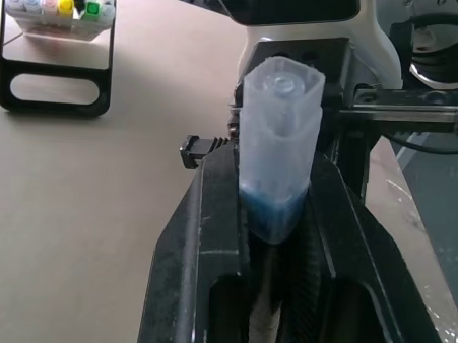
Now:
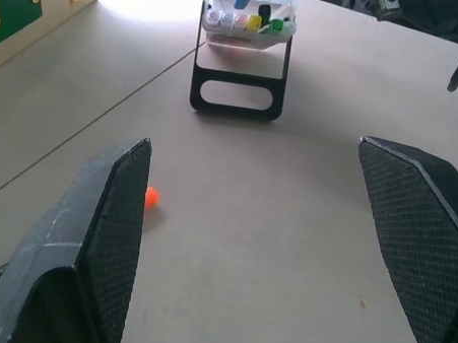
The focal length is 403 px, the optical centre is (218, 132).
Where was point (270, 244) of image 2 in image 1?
[95, 252]
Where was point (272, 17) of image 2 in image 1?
[87, 0]
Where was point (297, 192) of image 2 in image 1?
[126, 190]
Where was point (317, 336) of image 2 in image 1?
out of view
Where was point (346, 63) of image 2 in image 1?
[180, 54]
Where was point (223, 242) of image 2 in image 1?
[37, 259]
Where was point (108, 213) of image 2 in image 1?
on the gripper
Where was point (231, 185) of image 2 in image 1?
[48, 191]
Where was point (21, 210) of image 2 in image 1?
out of view
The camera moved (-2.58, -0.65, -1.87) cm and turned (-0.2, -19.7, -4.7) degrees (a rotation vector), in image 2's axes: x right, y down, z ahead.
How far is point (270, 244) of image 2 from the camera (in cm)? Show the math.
Same point in image 1: (95, 252)
Lens distortion: small
With the camera's turn undone = (95, 252) rotated by (0.2, 19.7, 4.7) degrees = (228, 241)
Disparity in x = 228 - 270 = -42 px
Pixels from centre = 228 - 218 = 10 px
Depth = (focal length * move right - pixels from centre * move ahead) / disparity = (403 * (-2.58) - 10 * (-1.87)) / (-42) = (-1039.74 - (-18.7)) / (-42) = -1021.04 / (-42) = 24.3 cm
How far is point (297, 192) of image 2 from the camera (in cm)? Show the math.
Same point in image 1: (126, 190)
Lens distortion: small
With the camera's turn undone = (126, 190) rotated by (0.2, 19.7, 4.7) degrees = (262, 185)
Disparity in x = 262 - 297 = -35 px
Pixels from centre = 262 - 218 = 44 px
Depth = (focal length * move right - pixels from centre * move ahead) / disparity = (403 * (-2.58) - 44 * (-1.87)) / (-35) = (-1039.74 - (-82.28)) / (-35) = -957.46 / (-35) = 27.4 cm
